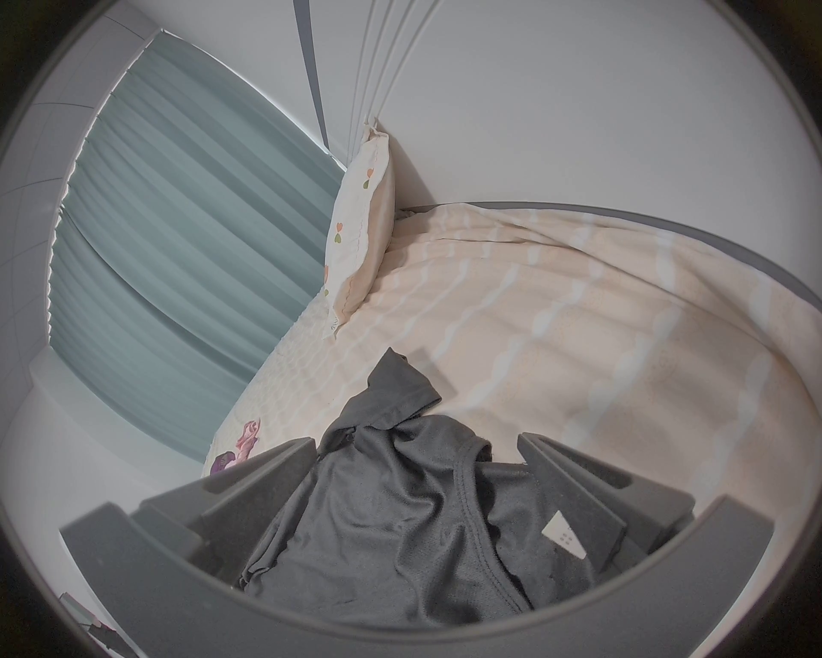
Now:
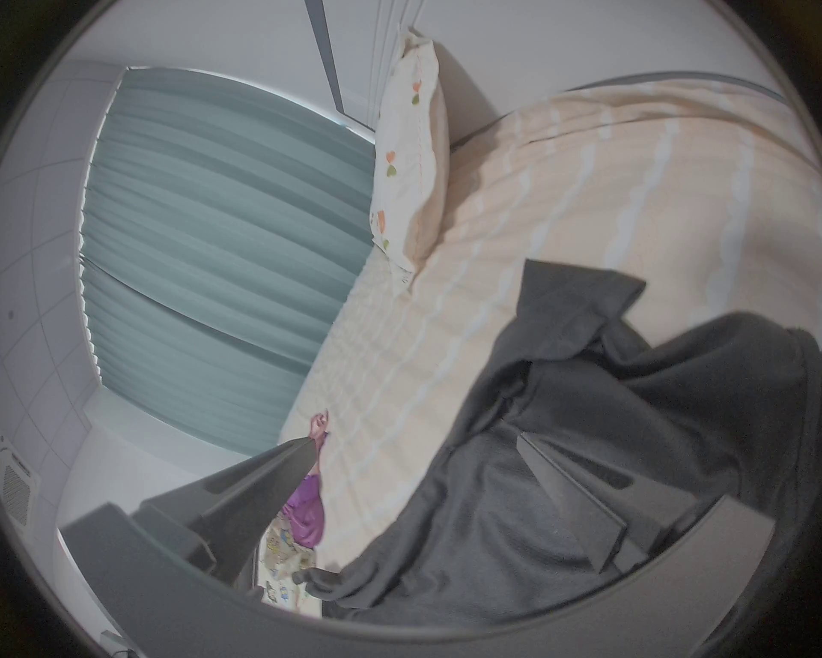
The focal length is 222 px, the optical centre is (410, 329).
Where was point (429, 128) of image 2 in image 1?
[369, 214]
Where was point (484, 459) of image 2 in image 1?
[334, 463]
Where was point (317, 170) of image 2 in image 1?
[296, 192]
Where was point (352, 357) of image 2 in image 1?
[287, 377]
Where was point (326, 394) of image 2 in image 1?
[261, 405]
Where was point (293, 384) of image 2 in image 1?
[233, 390]
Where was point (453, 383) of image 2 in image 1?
[337, 413]
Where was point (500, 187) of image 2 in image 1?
[411, 272]
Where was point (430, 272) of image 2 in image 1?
[349, 326]
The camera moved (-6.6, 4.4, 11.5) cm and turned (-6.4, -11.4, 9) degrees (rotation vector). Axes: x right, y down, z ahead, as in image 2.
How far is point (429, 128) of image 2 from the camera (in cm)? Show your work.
Match in image 1: (369, 214)
Lens distortion: too large to triangulate
Depth ≈ 25.2 cm
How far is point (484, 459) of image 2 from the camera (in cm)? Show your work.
Match in image 1: (334, 463)
Lens distortion: too large to triangulate
Depth ≈ 13.3 cm
